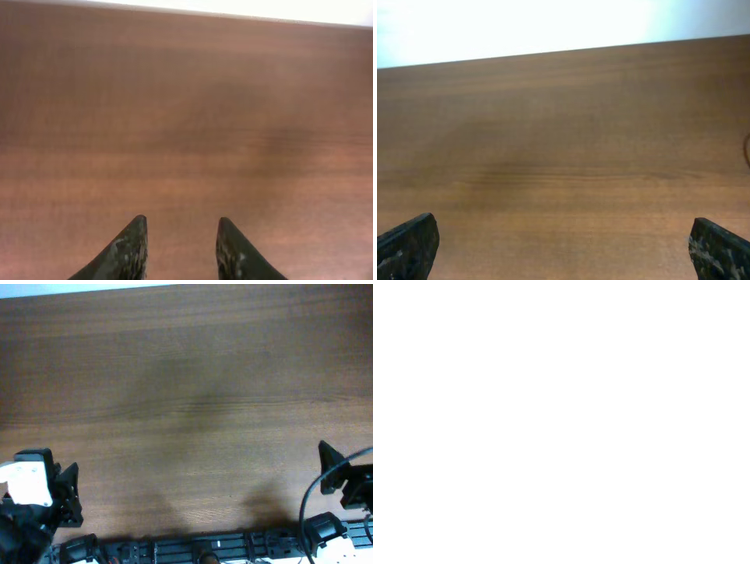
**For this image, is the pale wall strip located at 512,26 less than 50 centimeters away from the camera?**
No.

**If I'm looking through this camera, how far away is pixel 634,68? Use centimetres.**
66.7 centimeters.

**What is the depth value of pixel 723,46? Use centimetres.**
67.1 centimeters.

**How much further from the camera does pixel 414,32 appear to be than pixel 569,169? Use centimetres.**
20.5 centimeters.

